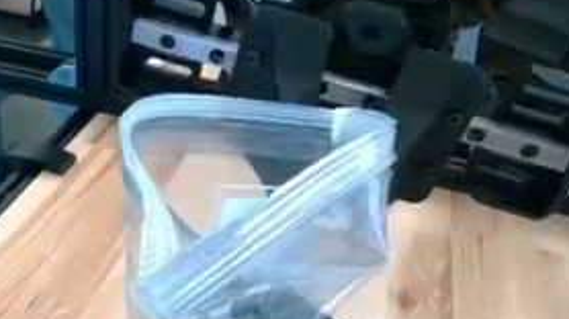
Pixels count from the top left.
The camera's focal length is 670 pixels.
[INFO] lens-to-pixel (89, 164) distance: 20.5 inches
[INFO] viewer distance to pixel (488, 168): 10.7 inches
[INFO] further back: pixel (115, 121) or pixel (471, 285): Pixel (115, 121)
